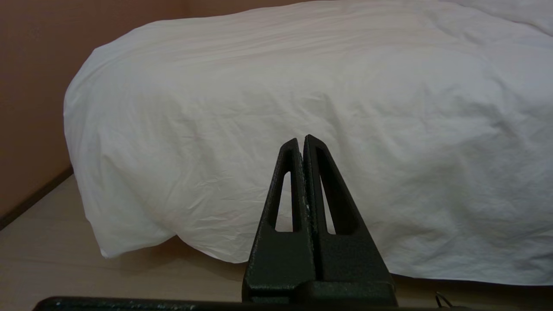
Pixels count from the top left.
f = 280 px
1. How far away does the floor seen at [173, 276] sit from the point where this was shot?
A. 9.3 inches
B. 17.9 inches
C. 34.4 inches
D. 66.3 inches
C
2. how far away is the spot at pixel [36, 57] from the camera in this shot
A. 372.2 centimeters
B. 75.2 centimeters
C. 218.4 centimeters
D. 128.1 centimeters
D
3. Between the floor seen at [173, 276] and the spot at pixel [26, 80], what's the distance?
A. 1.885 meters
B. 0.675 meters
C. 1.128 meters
C
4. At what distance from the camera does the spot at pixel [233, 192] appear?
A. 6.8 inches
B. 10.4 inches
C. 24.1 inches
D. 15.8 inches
C
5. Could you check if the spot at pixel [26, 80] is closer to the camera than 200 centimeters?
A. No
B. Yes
B
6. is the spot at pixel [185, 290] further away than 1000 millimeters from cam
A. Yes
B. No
B
